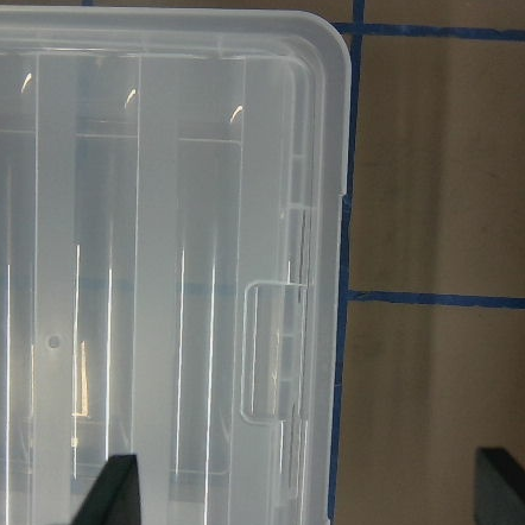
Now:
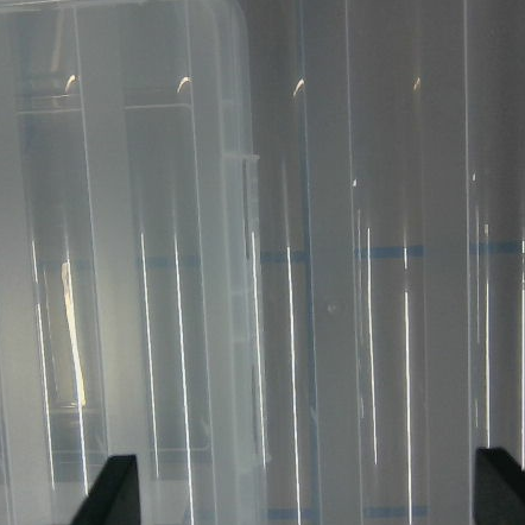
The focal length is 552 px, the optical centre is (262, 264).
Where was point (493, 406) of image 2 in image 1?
hidden
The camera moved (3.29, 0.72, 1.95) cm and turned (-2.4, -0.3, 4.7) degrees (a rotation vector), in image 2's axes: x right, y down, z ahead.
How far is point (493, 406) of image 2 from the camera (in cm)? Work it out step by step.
Same point in image 1: hidden, so can't triangulate
Depth: about 48.6 cm
